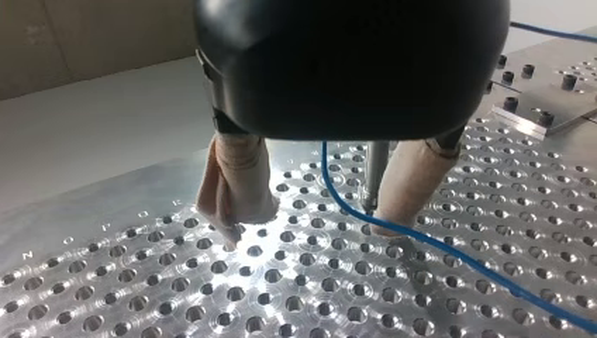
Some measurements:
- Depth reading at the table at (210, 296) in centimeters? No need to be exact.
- 20 centimeters.
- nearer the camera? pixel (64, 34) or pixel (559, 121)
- Pixel (559, 121).
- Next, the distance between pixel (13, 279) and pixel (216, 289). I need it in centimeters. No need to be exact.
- 10 centimeters.
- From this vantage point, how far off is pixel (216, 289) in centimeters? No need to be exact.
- 20 centimeters.
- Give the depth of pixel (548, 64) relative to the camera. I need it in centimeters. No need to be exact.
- 42 centimeters.
